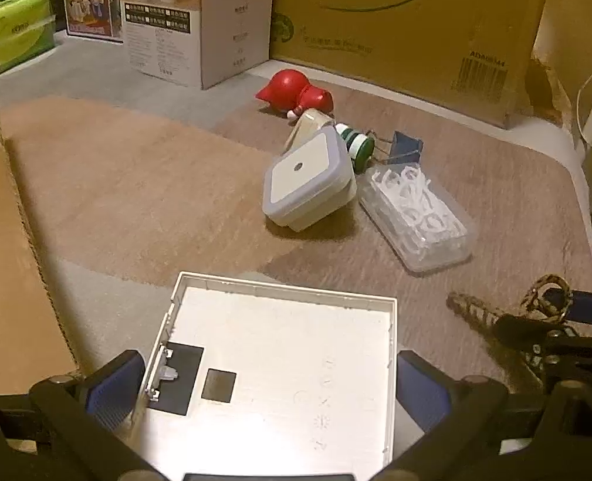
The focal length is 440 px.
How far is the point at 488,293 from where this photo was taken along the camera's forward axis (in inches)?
11.25

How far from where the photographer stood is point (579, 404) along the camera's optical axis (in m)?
0.077

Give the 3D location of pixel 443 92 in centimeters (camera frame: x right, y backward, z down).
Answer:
(17.8, -48.4, -17.6)

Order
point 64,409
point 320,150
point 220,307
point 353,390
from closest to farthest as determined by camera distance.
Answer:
point 64,409, point 353,390, point 220,307, point 320,150

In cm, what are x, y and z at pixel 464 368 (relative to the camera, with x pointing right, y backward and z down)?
(10.1, -23.9, 7.5)

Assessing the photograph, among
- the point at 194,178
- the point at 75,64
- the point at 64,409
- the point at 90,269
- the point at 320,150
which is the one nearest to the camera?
the point at 64,409

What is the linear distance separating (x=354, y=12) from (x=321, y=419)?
468mm

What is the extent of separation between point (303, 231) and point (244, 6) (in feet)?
0.996

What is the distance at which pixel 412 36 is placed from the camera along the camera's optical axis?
45.6 cm

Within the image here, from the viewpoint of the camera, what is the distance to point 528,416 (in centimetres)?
8.2

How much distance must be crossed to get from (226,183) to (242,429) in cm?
23.3

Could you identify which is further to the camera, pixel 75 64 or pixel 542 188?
pixel 75 64

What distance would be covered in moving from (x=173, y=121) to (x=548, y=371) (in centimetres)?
37.9

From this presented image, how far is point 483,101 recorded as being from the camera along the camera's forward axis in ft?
1.538

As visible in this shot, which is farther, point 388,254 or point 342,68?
point 342,68

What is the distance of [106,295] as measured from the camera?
249 millimetres

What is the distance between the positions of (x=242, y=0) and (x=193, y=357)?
427 millimetres

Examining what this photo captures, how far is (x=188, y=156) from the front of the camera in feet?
1.189

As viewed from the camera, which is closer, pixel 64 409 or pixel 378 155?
pixel 64 409

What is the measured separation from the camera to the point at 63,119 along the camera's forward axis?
0.397 metres

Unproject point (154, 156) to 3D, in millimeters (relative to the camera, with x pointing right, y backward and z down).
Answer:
(-121, -359, -73)

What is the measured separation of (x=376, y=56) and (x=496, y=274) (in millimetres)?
317

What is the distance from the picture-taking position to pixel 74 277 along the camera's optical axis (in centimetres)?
25.4
